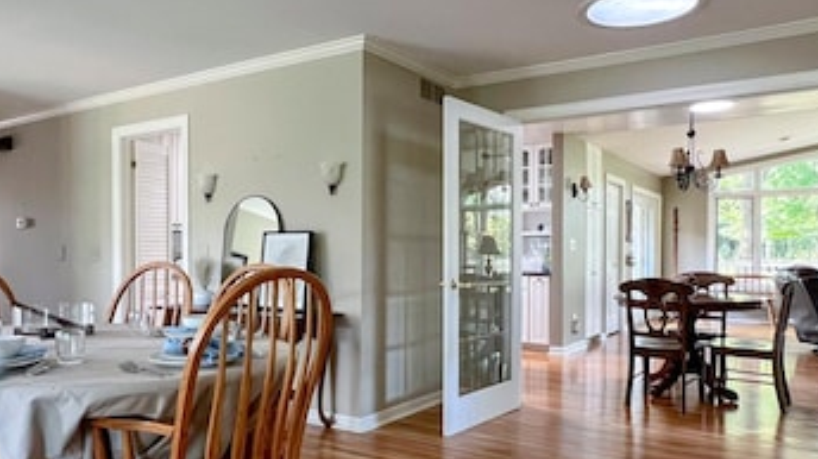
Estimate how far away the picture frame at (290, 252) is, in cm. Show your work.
Edge pixels: (260, 250), (312, 250)
True size ≈ 32.8 cm
Apparent size = 312 - 260 = 52 px
Focal length ≈ 690 px
Depth = focal length × true size / apparent size = 690 × 32.8 / 52 = 435.2 cm
